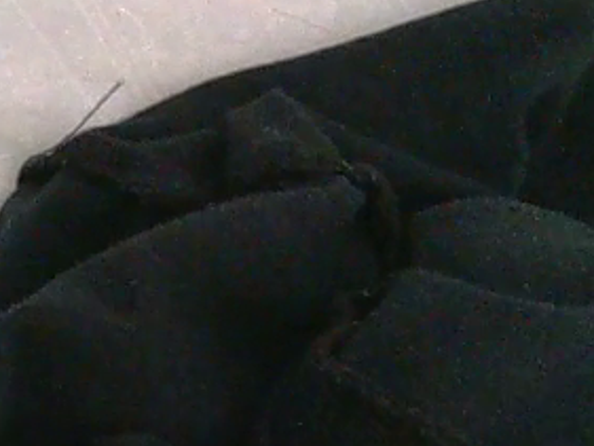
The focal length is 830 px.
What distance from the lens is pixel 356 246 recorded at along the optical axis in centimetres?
13.3

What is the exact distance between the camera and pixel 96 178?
0.137m

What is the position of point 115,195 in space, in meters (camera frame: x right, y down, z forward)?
(-0.031, -0.005, 0.137)

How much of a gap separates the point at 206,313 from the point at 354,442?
0.027 m

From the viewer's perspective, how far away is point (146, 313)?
0.366 feet

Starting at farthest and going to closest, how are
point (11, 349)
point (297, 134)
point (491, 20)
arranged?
point (491, 20)
point (297, 134)
point (11, 349)

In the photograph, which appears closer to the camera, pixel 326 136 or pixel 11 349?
pixel 11 349

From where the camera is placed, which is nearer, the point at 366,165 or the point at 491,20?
the point at 366,165

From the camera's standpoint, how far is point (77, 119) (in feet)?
0.487

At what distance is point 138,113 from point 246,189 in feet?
0.094

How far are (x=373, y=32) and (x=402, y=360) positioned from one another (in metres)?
0.084

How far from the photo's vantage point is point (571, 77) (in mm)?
180

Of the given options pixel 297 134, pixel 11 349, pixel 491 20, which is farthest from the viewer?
pixel 491 20

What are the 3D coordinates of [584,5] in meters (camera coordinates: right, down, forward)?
(0.058, -0.044, 0.182)

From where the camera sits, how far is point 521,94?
0.568 feet

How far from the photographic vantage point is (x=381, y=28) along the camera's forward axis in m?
0.178

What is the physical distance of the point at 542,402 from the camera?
0.364 feet

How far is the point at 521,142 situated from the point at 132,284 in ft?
0.304

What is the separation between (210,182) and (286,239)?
0.024 m

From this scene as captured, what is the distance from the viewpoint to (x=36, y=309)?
10.2cm

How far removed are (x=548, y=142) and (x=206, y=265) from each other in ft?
0.306

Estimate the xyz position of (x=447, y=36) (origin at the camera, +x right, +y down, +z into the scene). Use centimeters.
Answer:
(2.9, -3.7, 17.4)
